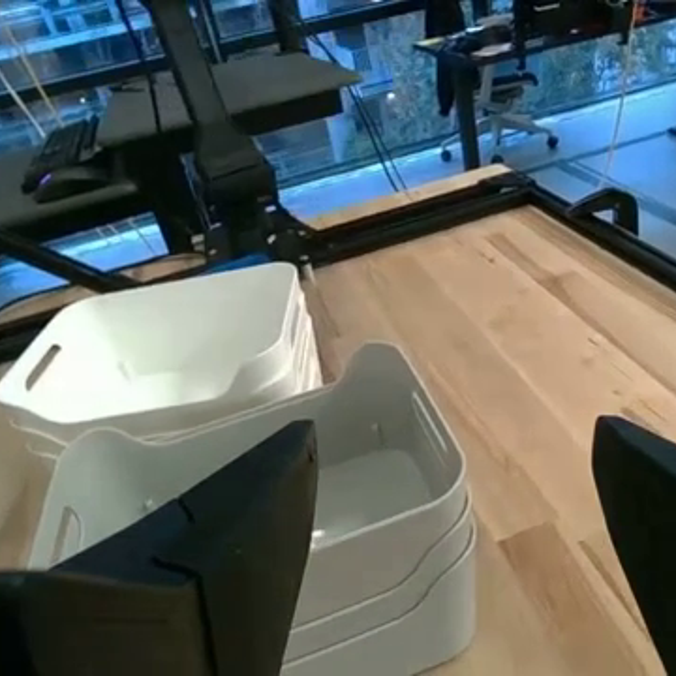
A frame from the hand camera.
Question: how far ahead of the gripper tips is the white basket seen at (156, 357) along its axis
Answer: Approximately 35.4 cm

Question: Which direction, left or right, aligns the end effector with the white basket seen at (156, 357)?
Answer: Left

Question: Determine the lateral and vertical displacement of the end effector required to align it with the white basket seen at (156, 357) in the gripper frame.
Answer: Left 21.0 cm, down 12.9 cm

